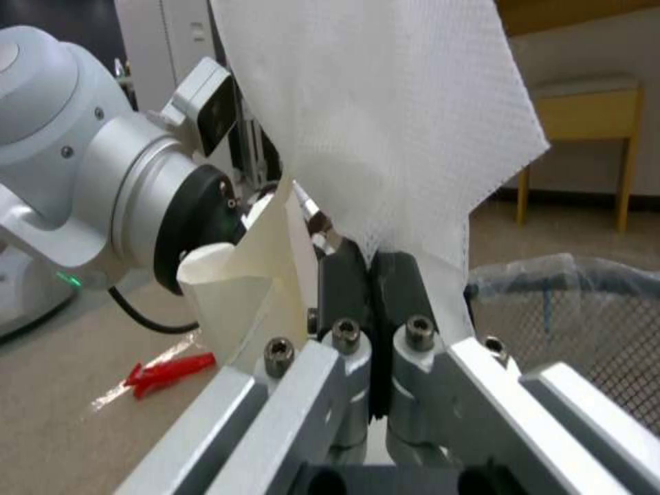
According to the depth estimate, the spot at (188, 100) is 9.3 inches from the camera.
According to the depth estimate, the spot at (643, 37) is 49.5 inches from the camera.
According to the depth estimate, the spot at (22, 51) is 7.5 inches from the camera.
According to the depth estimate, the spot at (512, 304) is 7.7 inches from the camera.
